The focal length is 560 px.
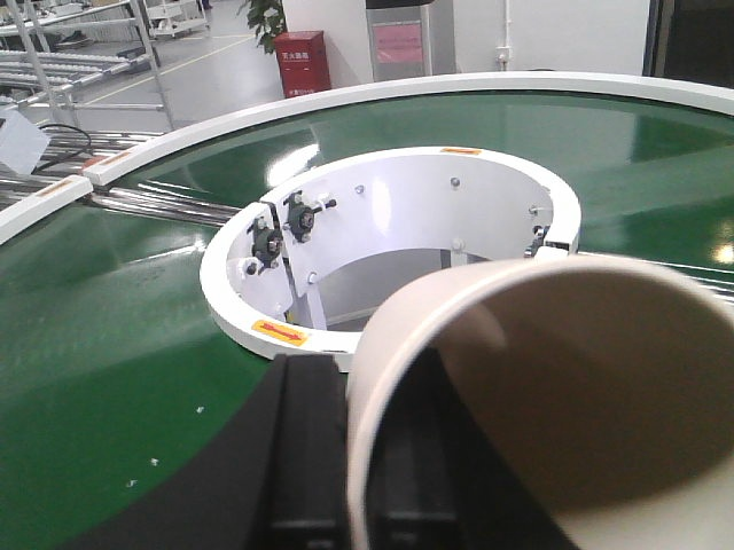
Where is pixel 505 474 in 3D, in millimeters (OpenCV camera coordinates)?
(21, 32, 80)

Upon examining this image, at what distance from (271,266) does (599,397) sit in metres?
0.924

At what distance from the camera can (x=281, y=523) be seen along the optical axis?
7.5 centimetres

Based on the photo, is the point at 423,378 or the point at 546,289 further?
the point at 546,289

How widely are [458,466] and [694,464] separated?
0.088 m

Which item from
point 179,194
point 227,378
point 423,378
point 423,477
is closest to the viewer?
point 423,477

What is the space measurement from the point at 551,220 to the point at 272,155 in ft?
2.324

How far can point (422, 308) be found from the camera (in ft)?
0.361

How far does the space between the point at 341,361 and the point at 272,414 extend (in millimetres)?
581

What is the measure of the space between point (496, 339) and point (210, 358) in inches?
25.00

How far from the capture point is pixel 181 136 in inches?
58.16

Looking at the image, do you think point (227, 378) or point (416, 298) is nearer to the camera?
point (416, 298)

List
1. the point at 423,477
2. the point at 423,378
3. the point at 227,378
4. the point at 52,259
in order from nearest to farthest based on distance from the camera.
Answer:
1. the point at 423,477
2. the point at 423,378
3. the point at 227,378
4. the point at 52,259

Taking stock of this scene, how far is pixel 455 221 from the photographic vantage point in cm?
118.9

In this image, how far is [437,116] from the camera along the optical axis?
1442mm

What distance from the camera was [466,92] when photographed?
1.578m

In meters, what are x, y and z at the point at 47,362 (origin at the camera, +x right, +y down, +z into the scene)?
(-0.427, 0.157, 0.791)

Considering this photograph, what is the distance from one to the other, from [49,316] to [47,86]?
1.434 metres

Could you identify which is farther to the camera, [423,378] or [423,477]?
[423,378]

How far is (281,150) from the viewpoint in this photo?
4.547 feet

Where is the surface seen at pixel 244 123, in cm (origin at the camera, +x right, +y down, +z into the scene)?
(-30.3, -34.6, 155.4)

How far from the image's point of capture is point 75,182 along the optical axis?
1.281m

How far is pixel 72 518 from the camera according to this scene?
22.38 inches
